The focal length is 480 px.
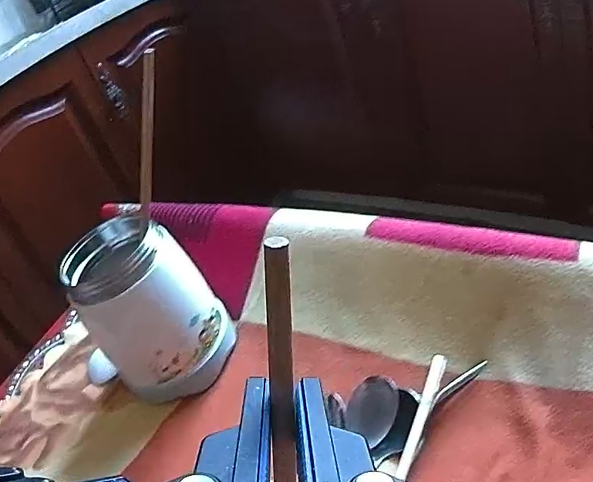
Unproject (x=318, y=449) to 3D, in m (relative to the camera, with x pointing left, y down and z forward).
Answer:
(-0.005, 0.043, 0.092)

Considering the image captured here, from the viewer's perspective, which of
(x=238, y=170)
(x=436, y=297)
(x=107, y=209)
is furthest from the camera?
(x=238, y=170)

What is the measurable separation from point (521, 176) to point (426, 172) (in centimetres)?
24.3

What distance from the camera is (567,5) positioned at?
26.47 inches

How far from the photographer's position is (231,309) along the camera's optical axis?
1.356ft

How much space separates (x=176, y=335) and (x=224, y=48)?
3.398 ft

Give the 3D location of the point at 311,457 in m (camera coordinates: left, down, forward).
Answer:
(-0.003, 0.044, 0.090)

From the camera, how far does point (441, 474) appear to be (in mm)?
250

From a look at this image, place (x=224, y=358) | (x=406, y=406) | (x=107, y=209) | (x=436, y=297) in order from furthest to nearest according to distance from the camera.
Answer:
(x=107, y=209)
(x=224, y=358)
(x=436, y=297)
(x=406, y=406)

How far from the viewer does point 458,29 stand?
2.738ft

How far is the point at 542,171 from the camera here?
3.062 ft

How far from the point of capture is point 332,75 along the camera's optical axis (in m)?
1.077

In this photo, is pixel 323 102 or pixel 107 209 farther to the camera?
pixel 323 102

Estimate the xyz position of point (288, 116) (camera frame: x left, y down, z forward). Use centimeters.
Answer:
(2.0, -33.3, 123.8)

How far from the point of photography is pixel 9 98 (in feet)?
2.465

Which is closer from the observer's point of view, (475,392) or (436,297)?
(475,392)

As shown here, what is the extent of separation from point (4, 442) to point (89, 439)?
12.0 cm

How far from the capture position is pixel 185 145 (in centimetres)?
113.5

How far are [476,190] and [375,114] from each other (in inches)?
11.77

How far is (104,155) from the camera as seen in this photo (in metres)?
0.951

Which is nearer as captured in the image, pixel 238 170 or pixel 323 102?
pixel 323 102

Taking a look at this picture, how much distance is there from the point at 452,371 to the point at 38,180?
2.742 ft

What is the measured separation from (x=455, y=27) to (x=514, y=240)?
696 millimetres
